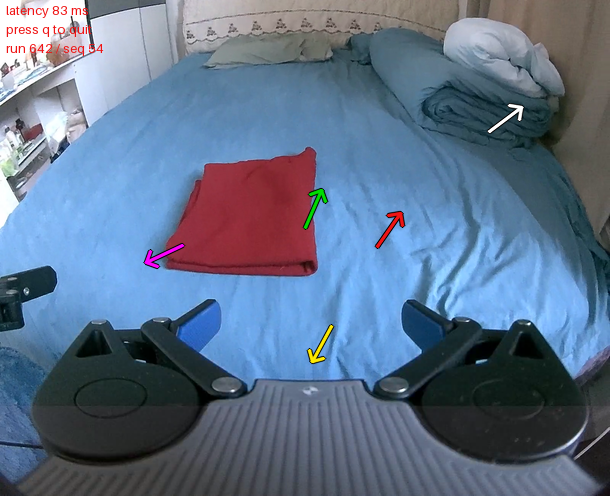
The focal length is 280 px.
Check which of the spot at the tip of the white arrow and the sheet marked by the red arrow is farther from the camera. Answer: the spot at the tip of the white arrow
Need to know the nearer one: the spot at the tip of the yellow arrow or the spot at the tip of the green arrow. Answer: the spot at the tip of the yellow arrow
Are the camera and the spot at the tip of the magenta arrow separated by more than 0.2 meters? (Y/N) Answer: Y
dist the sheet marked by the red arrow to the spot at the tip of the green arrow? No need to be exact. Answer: about 0.14 meters
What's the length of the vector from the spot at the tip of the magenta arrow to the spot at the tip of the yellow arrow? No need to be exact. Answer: about 0.26 meters
